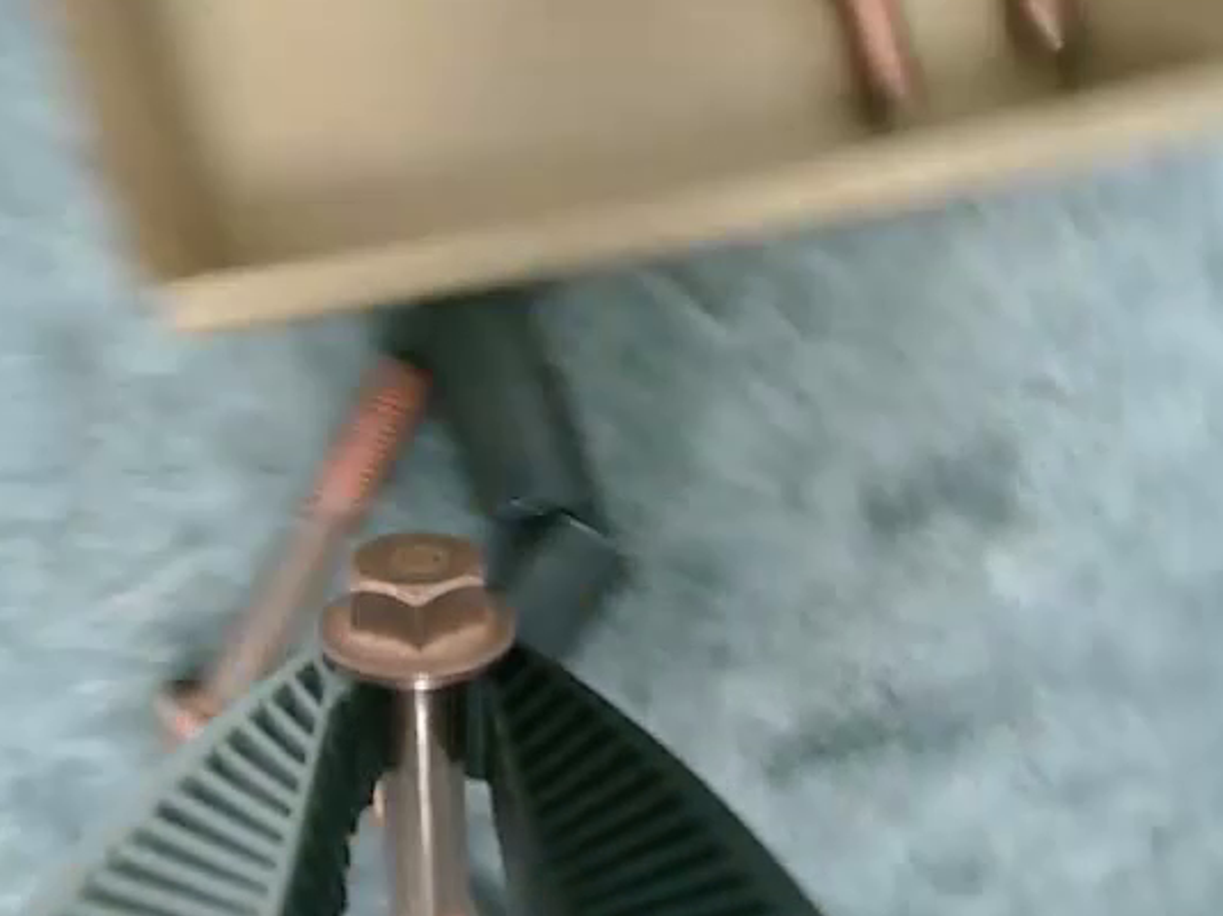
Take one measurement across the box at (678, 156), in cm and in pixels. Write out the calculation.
Physical size ≈ 12.4 cm
Edge pixels: (101, 156), (1100, 156)
Apparent size = 1100 − 101 = 999 px
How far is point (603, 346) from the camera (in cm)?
17.0
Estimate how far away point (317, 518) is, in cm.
16.7
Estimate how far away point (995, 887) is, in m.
0.184
